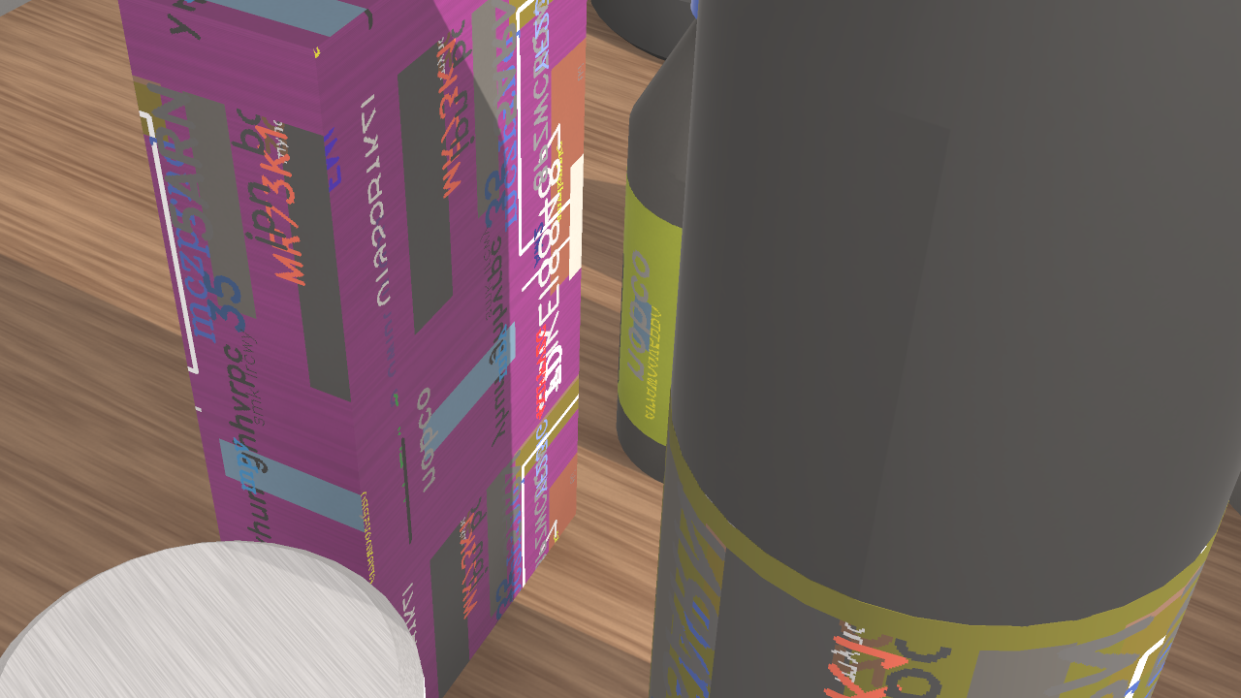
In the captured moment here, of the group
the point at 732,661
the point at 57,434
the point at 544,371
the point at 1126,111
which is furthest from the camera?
the point at 57,434

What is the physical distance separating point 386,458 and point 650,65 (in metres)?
0.35

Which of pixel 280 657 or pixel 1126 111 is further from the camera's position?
pixel 280 657

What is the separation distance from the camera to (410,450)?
332 millimetres

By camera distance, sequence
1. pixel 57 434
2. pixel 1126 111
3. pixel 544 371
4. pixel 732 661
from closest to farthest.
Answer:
pixel 1126 111, pixel 732 661, pixel 544 371, pixel 57 434

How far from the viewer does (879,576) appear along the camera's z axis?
0.711 ft

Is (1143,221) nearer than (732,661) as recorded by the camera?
Yes

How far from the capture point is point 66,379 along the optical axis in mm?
482

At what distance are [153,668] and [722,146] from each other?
5.35 inches

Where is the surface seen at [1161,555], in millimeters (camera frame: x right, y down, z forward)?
(75, 28, 218)

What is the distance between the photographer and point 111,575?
0.28m

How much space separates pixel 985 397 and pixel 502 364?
18.5cm

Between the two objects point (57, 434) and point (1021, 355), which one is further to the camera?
point (57, 434)

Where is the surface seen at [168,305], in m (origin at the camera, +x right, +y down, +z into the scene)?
(-0.146, -0.014, 0.510)

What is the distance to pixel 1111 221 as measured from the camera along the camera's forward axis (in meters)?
0.17

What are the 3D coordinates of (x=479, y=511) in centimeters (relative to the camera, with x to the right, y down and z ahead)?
(-3.4, 3.9, 37.8)

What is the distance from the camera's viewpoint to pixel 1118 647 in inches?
9.03

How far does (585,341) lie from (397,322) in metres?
0.20

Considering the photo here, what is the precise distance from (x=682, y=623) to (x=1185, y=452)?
0.296ft

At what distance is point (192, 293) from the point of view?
30.4 centimetres

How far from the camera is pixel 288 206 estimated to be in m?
0.28

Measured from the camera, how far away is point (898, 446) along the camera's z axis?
0.20 metres

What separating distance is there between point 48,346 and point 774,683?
326 mm
